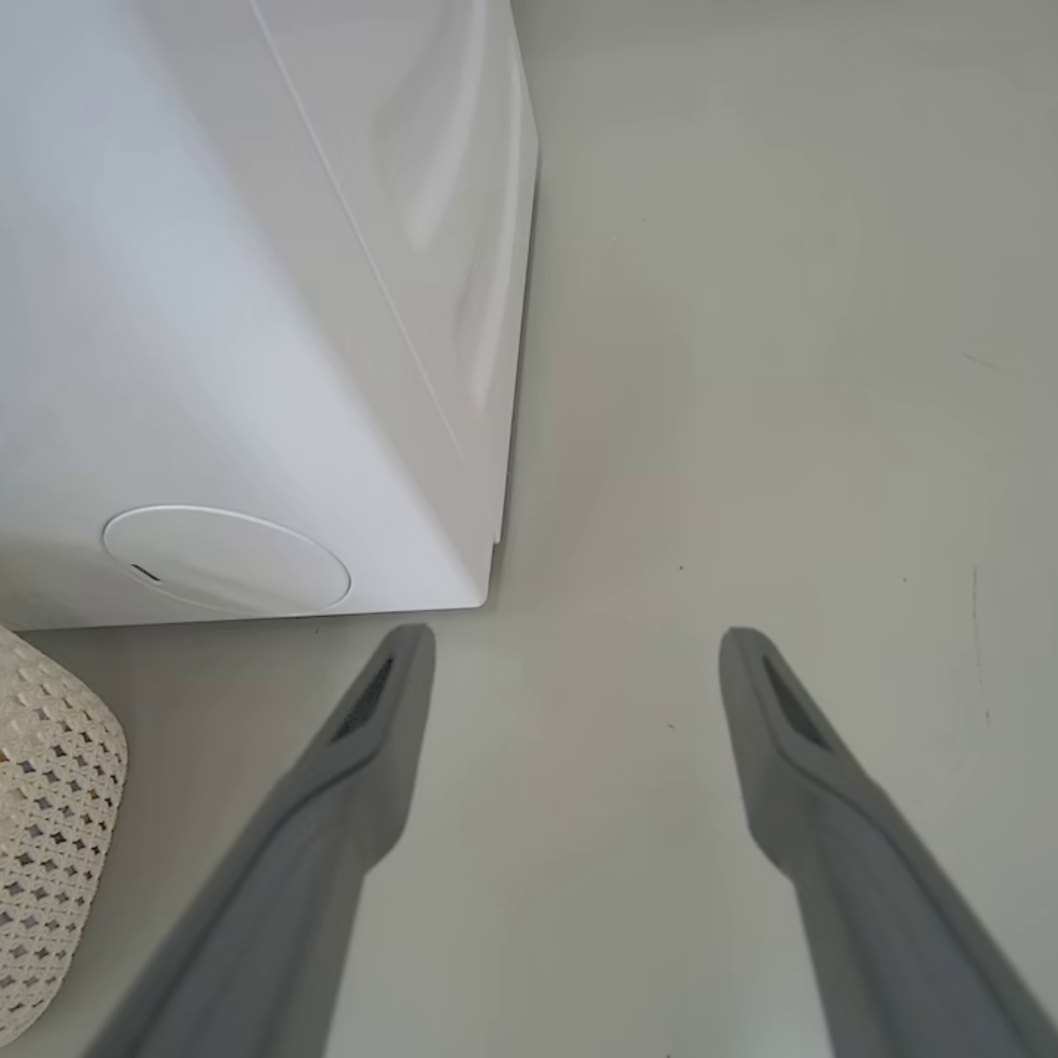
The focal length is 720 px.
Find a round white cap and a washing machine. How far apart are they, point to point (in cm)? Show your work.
Round white cap: at (224, 559), depth ≈ 31.9 cm
Washing machine: at (53, 294), depth ≈ 18.9 cm
Gap in the image plane ≈ 7.9 cm
Depth gap = 31.9 - 18.9 = 13.0 cm
Distance = √(gap in the image plane² + depth gap²) = √(7.9² + 13.0²) = 15.2 cm
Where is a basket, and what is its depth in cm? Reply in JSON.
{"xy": [11, 823], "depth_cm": 28.7}
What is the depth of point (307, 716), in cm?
37.1
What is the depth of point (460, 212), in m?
0.341
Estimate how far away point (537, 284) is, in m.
0.500
